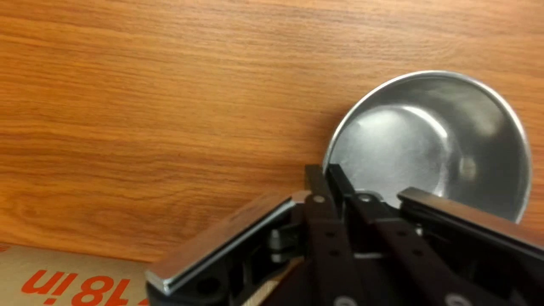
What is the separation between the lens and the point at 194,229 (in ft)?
0.803

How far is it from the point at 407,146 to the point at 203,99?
149 mm

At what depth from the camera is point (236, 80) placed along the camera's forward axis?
22.6 cm

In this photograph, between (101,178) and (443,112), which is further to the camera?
(101,178)

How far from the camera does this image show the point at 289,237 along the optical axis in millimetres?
113

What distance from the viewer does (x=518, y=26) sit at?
0.701 feet

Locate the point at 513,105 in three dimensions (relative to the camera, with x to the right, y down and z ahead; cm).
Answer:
(17.2, -3.5, 22.3)

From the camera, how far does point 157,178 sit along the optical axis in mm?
239

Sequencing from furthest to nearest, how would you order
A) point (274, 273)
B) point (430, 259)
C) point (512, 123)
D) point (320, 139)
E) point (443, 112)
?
point (320, 139), point (443, 112), point (512, 123), point (274, 273), point (430, 259)

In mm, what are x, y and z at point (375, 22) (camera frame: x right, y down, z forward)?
(71, -91, 216)

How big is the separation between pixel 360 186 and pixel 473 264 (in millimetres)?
118

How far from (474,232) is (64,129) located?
0.265 m

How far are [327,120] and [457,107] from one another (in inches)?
3.25

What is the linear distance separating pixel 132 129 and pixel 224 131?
2.72 inches

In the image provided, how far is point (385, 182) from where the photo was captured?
0.223 metres

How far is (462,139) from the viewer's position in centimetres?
20.1

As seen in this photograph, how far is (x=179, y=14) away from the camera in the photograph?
21.9 centimetres

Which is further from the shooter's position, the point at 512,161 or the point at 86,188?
the point at 86,188

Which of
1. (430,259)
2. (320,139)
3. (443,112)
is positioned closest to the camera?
(430,259)

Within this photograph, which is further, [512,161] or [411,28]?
[411,28]

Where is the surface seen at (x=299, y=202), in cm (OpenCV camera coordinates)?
(1.1, 2.0, 12.7)

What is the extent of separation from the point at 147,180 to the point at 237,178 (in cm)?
7.0

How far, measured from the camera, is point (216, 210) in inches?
9.52
